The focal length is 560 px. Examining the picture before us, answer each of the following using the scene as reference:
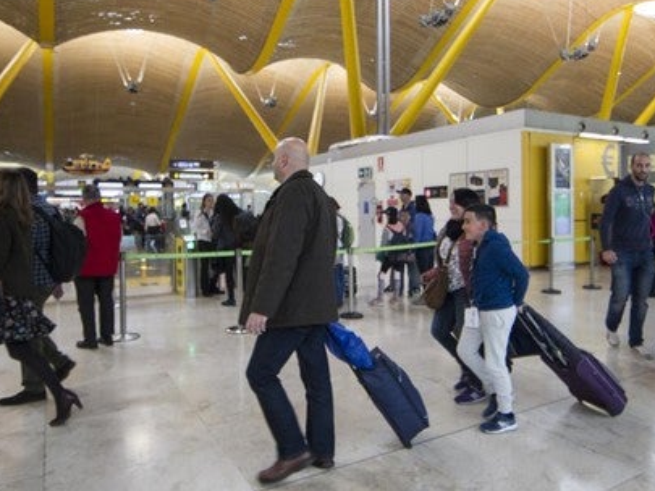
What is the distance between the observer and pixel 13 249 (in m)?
3.37

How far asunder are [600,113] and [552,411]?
30421 mm

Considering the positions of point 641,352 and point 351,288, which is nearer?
point 641,352

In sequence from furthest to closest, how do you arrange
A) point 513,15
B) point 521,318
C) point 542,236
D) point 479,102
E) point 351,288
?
point 479,102, point 513,15, point 542,236, point 351,288, point 521,318

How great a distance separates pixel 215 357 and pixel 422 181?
960 cm

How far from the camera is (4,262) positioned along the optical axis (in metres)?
3.30

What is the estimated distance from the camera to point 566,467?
2.71 meters

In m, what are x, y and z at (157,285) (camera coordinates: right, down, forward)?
(-3.28, 0.76, 11.03)

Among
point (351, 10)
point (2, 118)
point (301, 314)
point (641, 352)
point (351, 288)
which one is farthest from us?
point (2, 118)

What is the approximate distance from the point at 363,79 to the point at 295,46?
5.04 m

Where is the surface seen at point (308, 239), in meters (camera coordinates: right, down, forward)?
(-0.09, -0.03, 2.58)

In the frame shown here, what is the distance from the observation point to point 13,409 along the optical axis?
13.0 ft

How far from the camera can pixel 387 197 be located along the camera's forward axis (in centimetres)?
1505

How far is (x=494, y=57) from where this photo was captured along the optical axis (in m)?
27.0

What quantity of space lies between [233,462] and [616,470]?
1.91m

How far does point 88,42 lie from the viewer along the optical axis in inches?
1180

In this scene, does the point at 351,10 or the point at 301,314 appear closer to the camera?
the point at 301,314

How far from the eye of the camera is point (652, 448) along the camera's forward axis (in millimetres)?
2881

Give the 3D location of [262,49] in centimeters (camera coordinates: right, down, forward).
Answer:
(-250, -768, 2168)

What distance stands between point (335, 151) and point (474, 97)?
57.6 feet

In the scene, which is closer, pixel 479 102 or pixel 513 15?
pixel 513 15

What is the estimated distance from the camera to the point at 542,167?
11.6 metres

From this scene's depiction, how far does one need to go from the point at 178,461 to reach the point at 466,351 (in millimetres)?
1743
